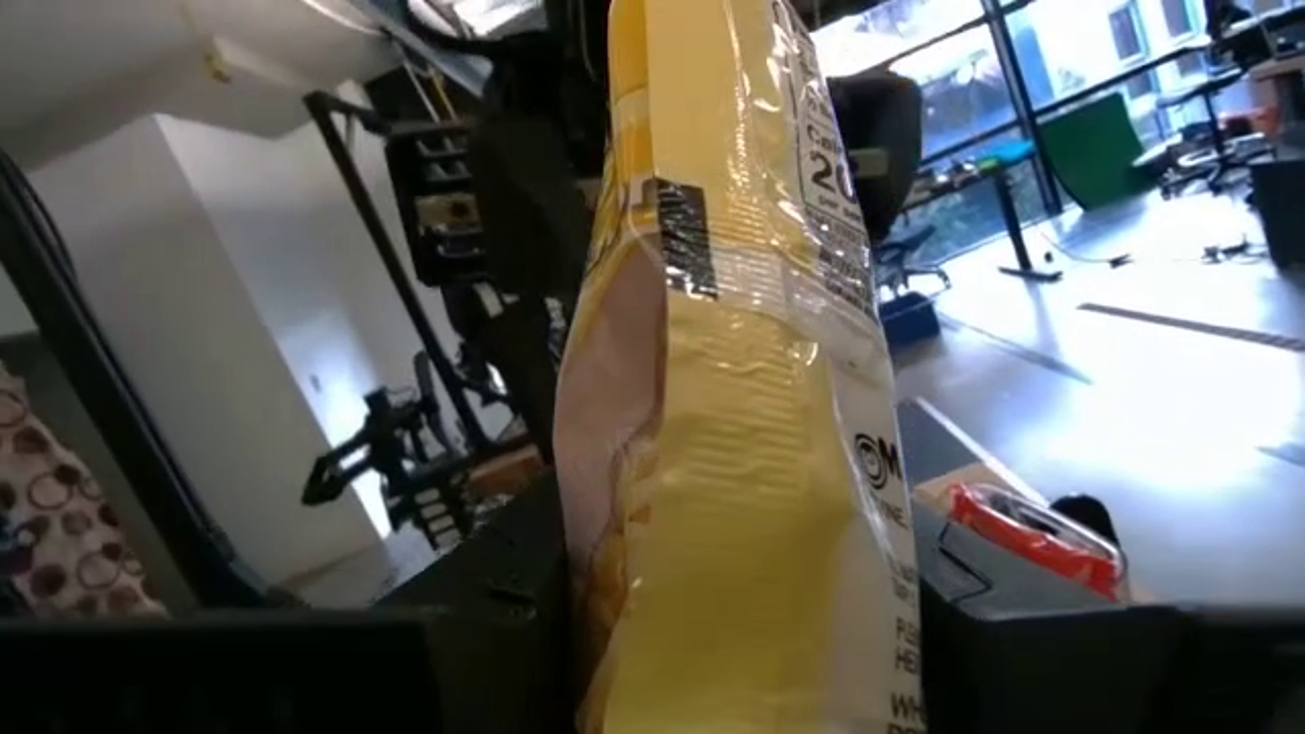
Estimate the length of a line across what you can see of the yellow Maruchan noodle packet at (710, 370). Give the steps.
Real size ~ 3.6 cm
Opposite edges: (562, 384), (885, 355)
Size in pixels = sqrt((885 - 562)**2 + (384 - 355)**2) = 324 px
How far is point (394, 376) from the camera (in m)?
4.579
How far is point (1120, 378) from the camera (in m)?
2.800
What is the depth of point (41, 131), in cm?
371.9
